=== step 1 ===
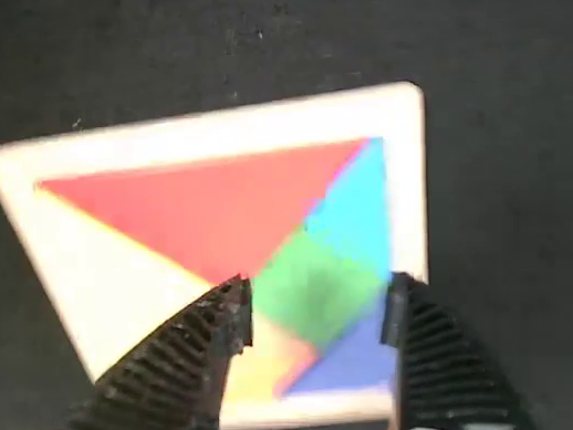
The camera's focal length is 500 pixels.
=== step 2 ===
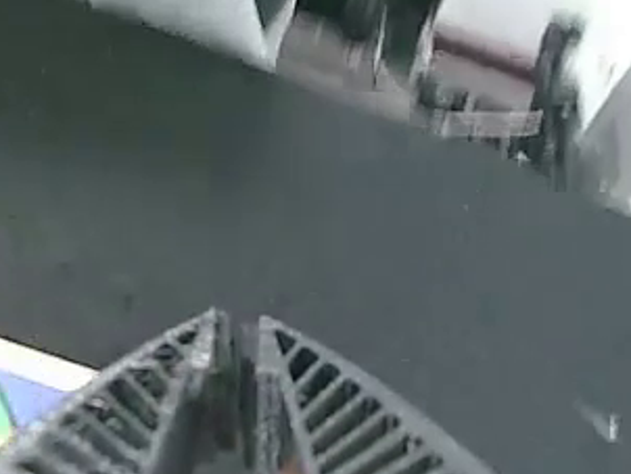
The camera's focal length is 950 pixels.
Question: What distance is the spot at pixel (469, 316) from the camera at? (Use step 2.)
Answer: 19.0 inches from the camera.

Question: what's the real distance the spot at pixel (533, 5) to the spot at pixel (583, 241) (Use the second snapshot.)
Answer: Straight line: 73.3 inches.

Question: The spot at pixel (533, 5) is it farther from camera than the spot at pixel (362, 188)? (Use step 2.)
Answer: yes

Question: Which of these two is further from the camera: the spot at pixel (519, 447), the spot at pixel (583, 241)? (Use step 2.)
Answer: The spot at pixel (583, 241) is the more distant one.

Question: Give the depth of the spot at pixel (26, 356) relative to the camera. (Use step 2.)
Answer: 15.9 inches from the camera.

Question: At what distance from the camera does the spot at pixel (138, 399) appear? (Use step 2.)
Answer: 4.3 inches from the camera.

